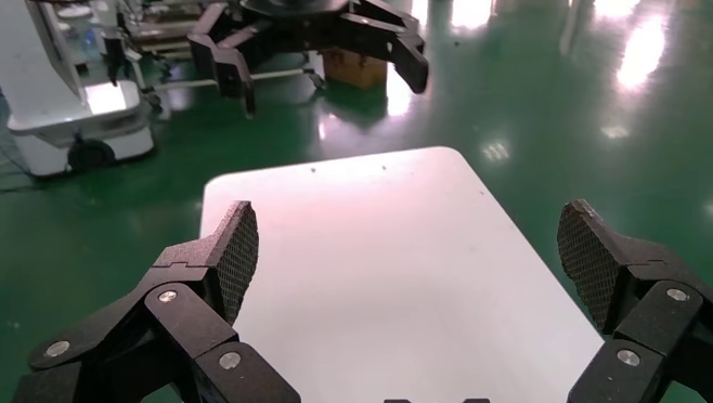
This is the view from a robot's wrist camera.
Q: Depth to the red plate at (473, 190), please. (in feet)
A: I can't answer that: there isn't a red plate in the photo.
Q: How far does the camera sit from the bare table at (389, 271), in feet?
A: About 2.6 ft from the camera.
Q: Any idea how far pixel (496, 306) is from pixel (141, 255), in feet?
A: About 5.6 ft apart.
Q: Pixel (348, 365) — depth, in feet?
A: Depth: 2.2 ft.
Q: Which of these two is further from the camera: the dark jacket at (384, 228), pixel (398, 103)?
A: I can't spot any dark jacket.
